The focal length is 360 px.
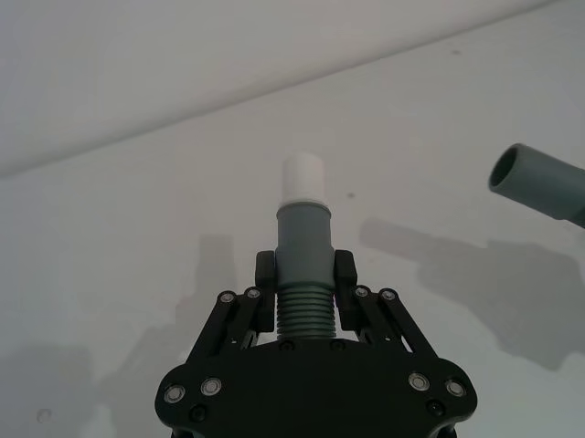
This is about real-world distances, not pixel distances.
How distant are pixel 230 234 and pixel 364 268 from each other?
90mm

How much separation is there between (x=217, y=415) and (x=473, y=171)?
28.9 cm

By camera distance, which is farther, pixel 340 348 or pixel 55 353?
pixel 55 353

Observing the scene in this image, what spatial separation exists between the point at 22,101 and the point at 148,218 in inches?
4.98

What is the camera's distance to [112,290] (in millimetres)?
204

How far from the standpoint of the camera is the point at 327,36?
0.360m

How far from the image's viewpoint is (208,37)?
29.2cm

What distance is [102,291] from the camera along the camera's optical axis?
0.203 m

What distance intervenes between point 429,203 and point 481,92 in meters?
0.181

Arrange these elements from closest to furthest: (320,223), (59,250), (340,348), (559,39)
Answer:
(340,348) → (320,223) → (59,250) → (559,39)

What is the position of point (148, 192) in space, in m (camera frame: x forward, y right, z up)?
(0.247, -0.098, 0.020)

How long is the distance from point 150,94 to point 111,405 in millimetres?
232

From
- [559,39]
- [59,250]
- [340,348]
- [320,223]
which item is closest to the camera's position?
[340,348]

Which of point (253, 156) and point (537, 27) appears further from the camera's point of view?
point (537, 27)

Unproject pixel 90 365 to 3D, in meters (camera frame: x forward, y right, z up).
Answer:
(0.182, -0.103, -0.074)

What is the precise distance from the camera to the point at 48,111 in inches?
10.33

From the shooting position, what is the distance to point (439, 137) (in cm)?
32.1

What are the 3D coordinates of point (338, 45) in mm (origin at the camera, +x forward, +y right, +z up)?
(375, 49, 184)

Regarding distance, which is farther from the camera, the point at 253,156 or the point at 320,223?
the point at 253,156

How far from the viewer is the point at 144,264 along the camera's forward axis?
21.6cm

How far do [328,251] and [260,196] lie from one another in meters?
0.119

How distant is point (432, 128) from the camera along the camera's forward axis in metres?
0.327

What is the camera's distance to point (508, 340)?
0.218m
